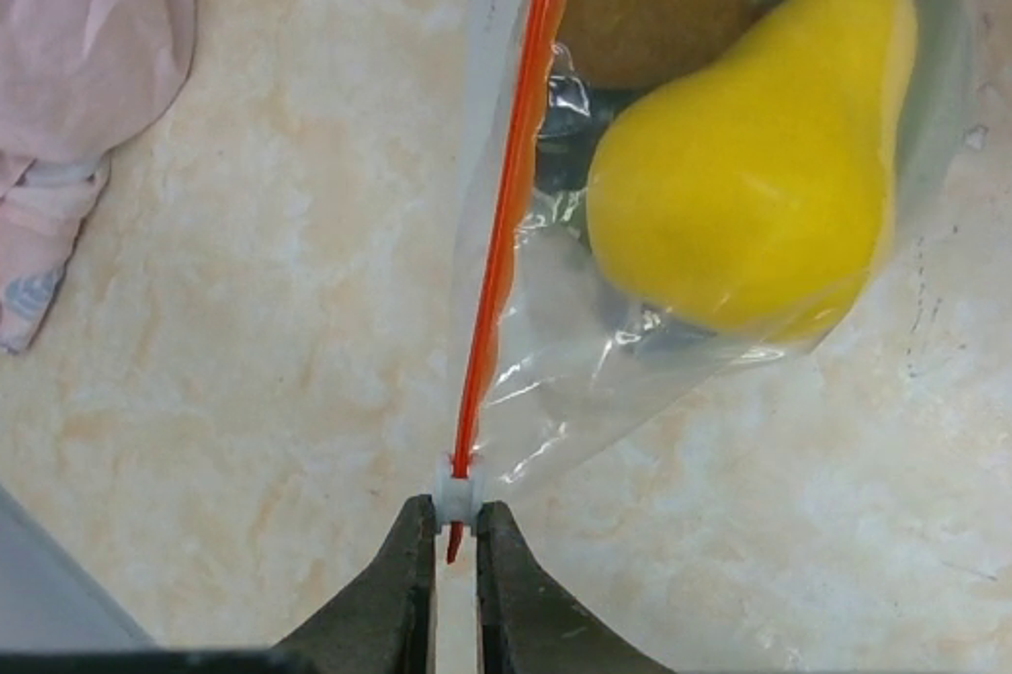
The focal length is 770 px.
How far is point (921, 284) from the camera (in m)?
0.32
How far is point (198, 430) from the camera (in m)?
0.50
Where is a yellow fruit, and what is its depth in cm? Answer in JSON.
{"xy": [741, 192], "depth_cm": 16.0}
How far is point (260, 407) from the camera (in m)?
0.48
